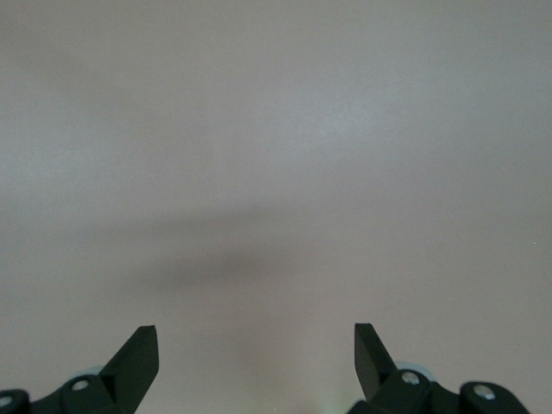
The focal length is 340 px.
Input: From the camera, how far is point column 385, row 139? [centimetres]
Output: 58.9
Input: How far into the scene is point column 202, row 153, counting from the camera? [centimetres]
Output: 60.1
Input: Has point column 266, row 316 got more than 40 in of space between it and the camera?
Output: No.
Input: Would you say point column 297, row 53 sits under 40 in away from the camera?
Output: Yes.
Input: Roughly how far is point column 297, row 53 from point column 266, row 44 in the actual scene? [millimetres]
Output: 57
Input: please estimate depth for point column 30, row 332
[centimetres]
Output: 66.2
